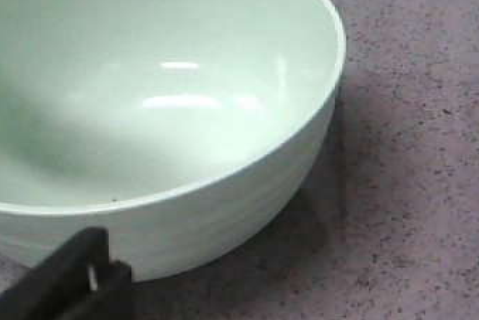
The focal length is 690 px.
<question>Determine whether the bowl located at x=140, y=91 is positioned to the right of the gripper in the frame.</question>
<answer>No.</answer>
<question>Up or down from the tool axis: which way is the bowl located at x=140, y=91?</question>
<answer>Down.</answer>
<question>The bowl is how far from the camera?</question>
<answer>Around 404 mm.</answer>
